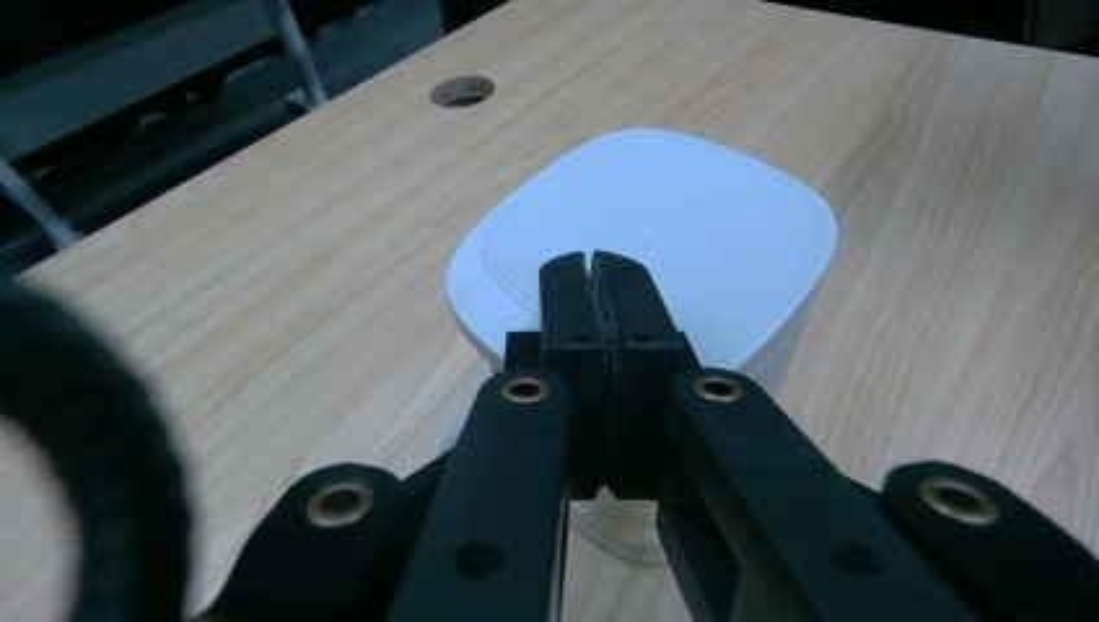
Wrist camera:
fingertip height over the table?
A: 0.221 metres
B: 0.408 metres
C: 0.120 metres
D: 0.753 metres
C
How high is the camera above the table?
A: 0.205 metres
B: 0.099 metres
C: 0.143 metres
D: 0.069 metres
A
